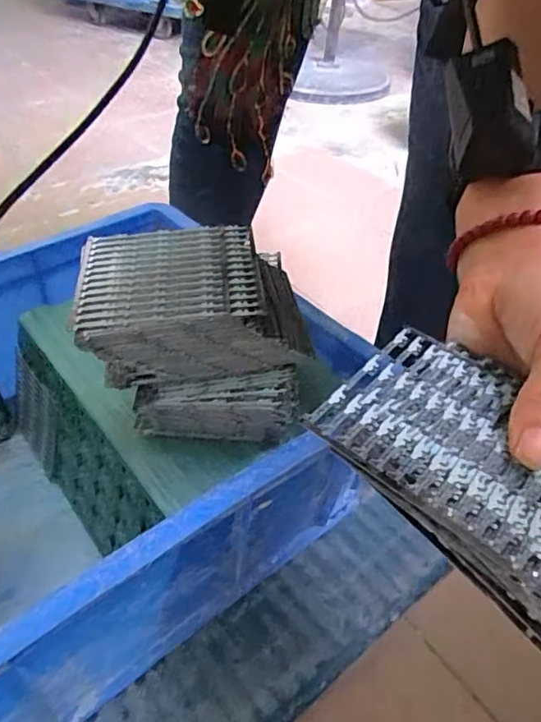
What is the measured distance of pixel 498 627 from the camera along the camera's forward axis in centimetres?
58.0

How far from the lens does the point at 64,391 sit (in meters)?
0.42

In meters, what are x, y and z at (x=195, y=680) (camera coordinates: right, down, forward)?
(-0.056, 0.237, 0.382)

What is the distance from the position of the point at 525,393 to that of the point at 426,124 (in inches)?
11.55

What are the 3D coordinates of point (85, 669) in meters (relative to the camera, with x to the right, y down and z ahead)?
(-0.126, 0.209, 0.343)

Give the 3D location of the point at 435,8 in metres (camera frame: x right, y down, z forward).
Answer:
(0.118, -0.255, 0.403)

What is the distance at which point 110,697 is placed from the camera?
1.190 ft

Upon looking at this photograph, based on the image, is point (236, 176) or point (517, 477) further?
point (236, 176)

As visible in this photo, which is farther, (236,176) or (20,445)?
(236,176)

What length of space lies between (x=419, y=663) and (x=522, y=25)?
21.27 inches

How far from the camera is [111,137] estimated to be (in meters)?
1.56

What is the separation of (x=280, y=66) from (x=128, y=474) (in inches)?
16.28

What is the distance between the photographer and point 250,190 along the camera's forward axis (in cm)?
64.5

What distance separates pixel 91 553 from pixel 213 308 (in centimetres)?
27.1

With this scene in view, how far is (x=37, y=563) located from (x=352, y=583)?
26.8cm

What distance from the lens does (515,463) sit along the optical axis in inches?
8.37

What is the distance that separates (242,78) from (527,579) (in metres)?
0.49

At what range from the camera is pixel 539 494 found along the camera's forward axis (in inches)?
8.03

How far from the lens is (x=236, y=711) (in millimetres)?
369

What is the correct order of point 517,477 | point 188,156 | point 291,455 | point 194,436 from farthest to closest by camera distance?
point 188,156, point 194,436, point 291,455, point 517,477

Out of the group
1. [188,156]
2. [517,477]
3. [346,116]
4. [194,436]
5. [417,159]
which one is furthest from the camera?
[346,116]

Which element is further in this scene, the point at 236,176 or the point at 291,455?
the point at 236,176

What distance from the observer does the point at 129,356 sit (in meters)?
0.30
